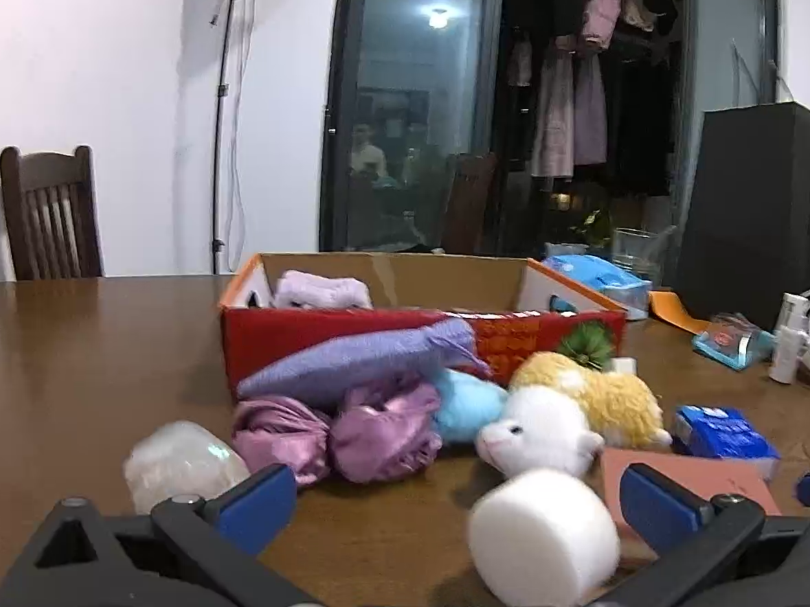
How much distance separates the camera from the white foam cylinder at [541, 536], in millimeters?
181
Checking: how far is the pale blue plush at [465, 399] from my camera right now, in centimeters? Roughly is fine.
32
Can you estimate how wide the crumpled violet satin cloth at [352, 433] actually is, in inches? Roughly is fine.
2
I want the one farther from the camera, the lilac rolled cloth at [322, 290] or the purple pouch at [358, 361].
lilac rolled cloth
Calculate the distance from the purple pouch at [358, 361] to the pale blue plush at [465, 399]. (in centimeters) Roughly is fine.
8
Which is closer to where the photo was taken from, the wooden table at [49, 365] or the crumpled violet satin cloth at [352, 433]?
crumpled violet satin cloth
